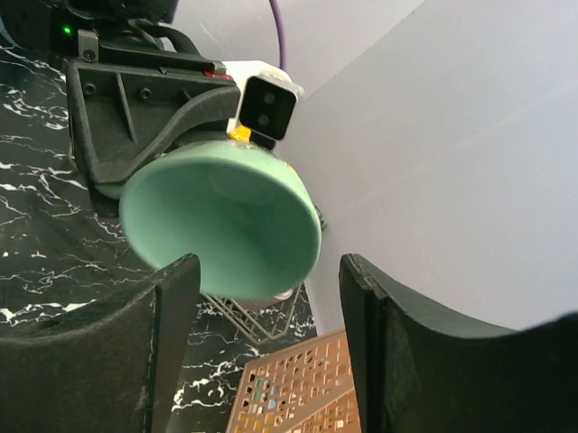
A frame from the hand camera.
How far apart are the fingertips and the teal cup at (223, 202)?
(A) 7.1 centimetres
(B) 14.5 centimetres
(A) 7.1 centimetres
